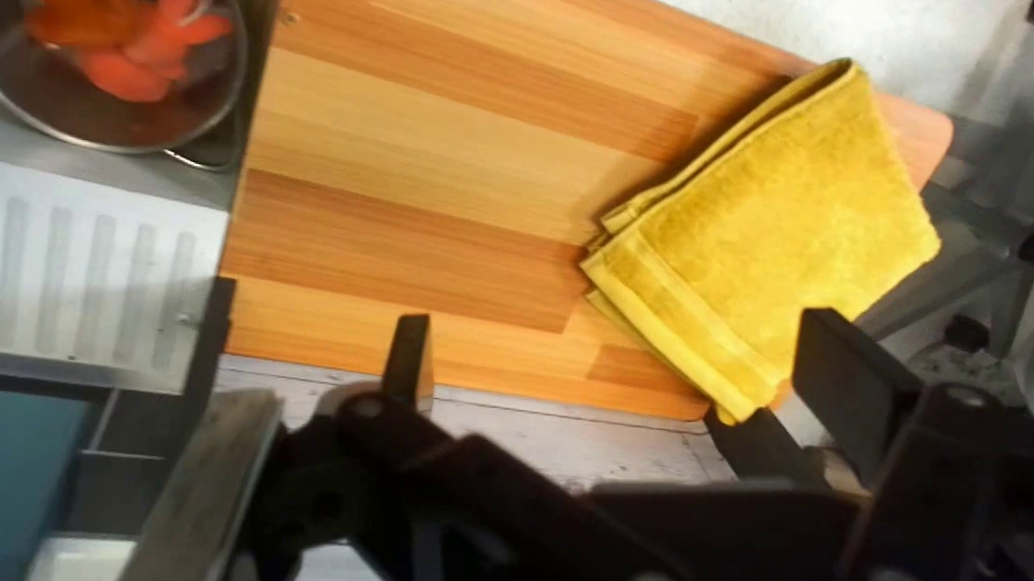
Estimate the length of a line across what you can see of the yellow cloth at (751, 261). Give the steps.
Actual size ≈ 18.0 cm
Edge pixels: (644, 339), (898, 157)
Size in the image = √((898 - 644)² + (339 - 157)²) = 312 px
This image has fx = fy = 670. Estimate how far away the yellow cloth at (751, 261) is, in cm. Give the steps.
Depth = focal length × actual size / size in the image = 670 × 18.0 / 312 = 38.7 cm
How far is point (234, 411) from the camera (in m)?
0.11
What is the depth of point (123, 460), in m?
0.28
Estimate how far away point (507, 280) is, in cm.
38.3
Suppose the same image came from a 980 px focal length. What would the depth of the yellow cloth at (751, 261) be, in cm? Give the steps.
Depth = focal length × actual size / size in the image = 980 × 18.0 / 312 = 56.5 cm
